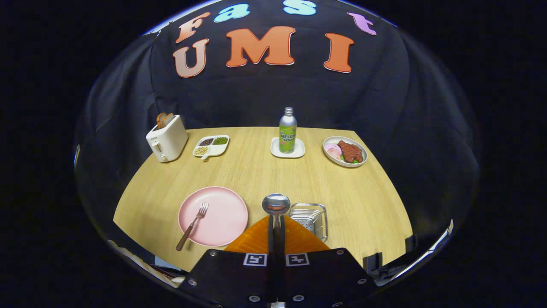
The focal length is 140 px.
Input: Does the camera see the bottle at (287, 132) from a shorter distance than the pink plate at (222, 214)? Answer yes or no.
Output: no
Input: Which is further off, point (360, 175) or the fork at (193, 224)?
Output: point (360, 175)
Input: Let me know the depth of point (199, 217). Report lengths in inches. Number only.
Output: 12.2
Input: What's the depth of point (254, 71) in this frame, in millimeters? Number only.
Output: 577
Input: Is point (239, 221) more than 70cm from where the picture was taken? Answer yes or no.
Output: no
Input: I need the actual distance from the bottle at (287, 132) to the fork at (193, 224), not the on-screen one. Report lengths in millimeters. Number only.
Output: 438
